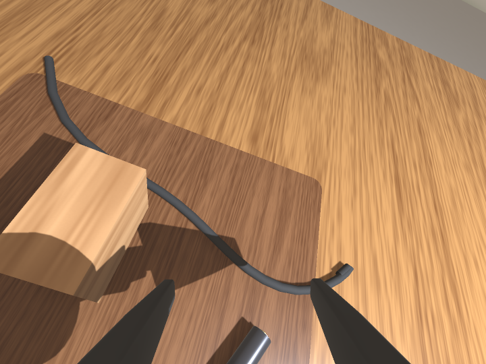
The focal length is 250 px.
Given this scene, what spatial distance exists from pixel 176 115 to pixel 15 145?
118 millimetres

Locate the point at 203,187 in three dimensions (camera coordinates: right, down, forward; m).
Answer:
(-0.032, 0.005, 0.206)

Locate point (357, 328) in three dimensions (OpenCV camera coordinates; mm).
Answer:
(41, 52, 91)

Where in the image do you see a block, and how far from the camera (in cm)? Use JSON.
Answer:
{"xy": [77, 224], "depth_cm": 11.7}

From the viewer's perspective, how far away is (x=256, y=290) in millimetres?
181

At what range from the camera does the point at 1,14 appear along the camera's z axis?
0.227 metres

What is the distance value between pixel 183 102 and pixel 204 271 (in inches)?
6.13

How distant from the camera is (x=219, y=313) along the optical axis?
6.59 inches

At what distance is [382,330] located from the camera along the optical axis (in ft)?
0.640

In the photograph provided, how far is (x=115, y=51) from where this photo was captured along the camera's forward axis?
0.808 feet

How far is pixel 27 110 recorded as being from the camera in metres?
0.193

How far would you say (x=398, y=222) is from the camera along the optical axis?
25.1 cm

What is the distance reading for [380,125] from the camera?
0.316 metres

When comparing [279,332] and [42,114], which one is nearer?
[279,332]

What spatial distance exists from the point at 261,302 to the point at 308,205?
93 millimetres

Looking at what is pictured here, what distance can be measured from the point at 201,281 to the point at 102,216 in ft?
0.271

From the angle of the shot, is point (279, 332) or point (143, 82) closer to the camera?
point (279, 332)
